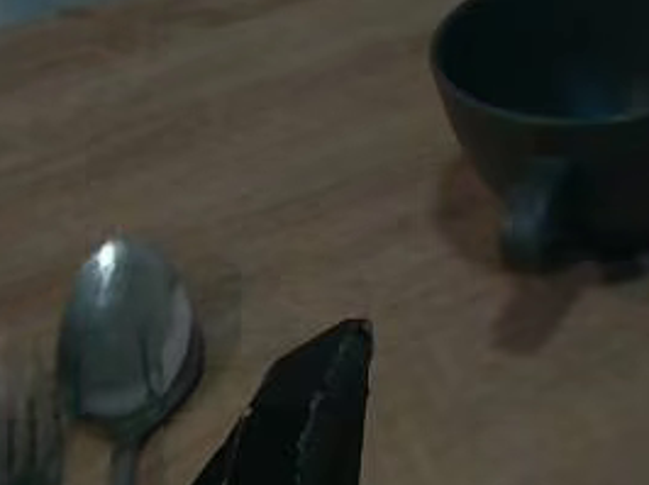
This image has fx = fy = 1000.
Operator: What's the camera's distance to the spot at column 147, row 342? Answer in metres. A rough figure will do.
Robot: 0.28 metres.
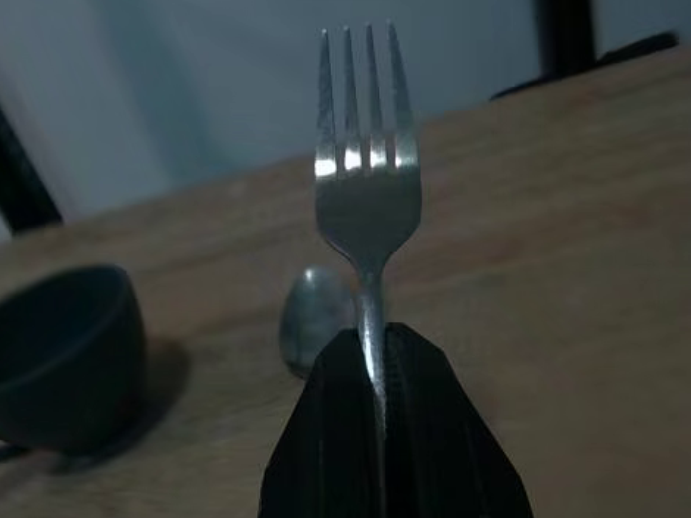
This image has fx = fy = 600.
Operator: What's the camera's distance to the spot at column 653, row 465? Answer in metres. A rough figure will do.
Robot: 0.19 metres.
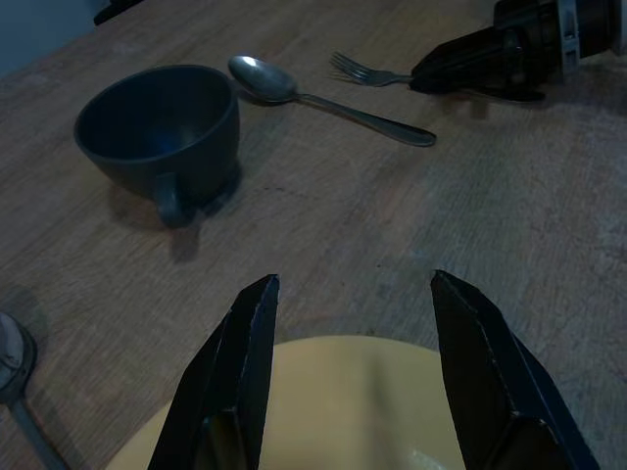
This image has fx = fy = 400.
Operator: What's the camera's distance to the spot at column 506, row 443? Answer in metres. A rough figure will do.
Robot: 0.07 metres.
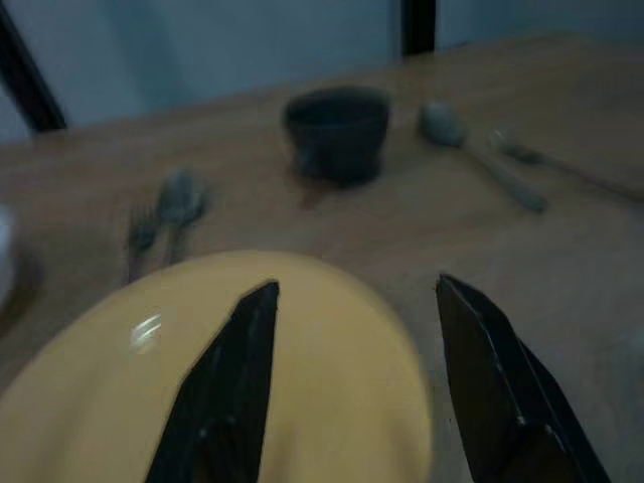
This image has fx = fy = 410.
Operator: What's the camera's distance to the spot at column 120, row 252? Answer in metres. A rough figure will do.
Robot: 0.31 metres.
